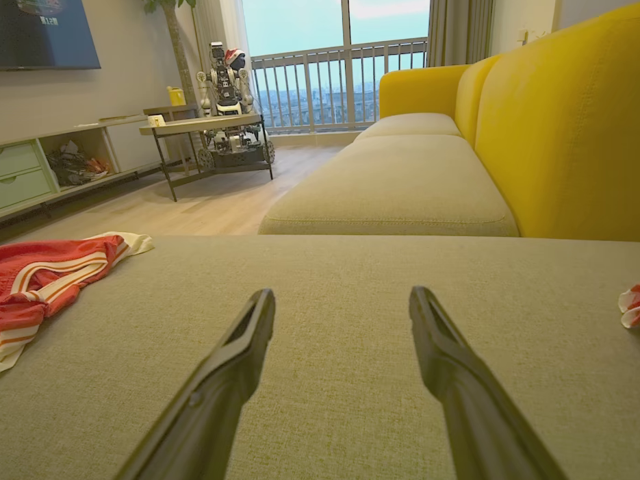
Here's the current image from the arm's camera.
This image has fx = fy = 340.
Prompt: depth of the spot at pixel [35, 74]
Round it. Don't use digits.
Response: eight feet

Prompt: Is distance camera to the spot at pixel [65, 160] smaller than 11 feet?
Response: yes

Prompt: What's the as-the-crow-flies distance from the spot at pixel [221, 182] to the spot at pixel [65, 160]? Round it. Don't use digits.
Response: three feet

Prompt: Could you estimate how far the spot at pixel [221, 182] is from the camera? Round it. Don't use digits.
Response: nine feet

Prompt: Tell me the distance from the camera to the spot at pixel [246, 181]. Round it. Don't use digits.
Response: nine feet

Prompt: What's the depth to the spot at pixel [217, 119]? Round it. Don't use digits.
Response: eight feet

